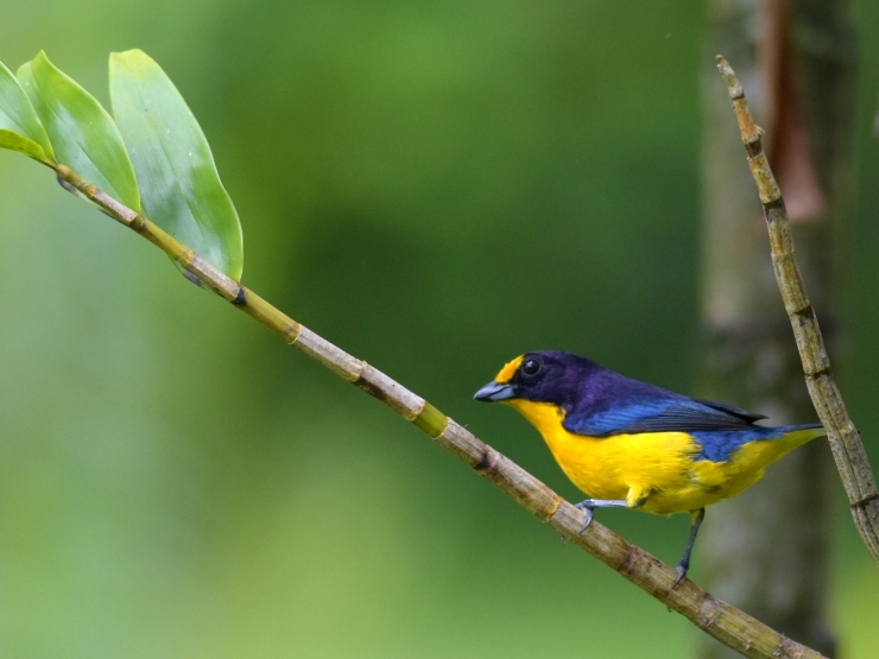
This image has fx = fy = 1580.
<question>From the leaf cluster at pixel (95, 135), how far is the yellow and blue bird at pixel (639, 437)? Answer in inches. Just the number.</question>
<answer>9.3</answer>
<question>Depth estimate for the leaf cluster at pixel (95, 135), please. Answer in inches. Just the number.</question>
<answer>16.5</answer>
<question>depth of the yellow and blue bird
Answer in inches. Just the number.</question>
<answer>22.3</answer>
